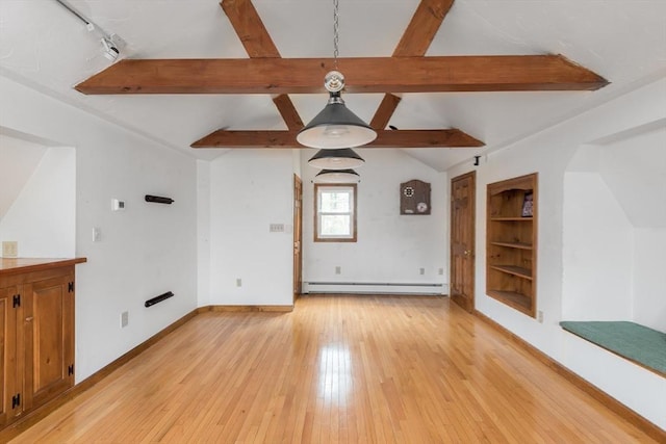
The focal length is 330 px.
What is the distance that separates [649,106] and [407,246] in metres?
4.36

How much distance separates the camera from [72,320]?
8.70 feet

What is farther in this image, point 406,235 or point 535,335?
point 406,235

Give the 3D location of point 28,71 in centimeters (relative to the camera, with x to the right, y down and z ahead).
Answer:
(-193, -96, 211)

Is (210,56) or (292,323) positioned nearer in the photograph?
(210,56)

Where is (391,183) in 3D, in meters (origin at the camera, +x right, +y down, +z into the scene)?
(1.13, -0.74, 6.36)

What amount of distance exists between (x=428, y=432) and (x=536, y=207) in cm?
254

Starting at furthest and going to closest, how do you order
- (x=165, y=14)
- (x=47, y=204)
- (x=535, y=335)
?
(x=535, y=335) > (x=47, y=204) > (x=165, y=14)

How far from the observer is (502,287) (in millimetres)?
4539

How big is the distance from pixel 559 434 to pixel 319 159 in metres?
2.54

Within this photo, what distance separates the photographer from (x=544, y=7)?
198 cm

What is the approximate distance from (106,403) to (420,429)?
238 cm

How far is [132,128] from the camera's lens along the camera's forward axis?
3.35 metres

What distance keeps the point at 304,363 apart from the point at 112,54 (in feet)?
9.80

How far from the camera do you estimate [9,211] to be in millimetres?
2676

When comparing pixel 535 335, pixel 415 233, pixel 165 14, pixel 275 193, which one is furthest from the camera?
pixel 415 233

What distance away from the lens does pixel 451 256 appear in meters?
6.10

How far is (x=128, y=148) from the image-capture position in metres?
3.38

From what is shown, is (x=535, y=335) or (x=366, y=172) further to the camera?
(x=366, y=172)

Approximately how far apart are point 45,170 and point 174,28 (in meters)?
1.56

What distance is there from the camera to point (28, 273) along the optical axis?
7.47ft

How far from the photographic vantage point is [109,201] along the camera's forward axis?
311 centimetres

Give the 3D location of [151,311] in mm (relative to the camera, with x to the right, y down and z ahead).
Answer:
(-2081, 1026, 3805)
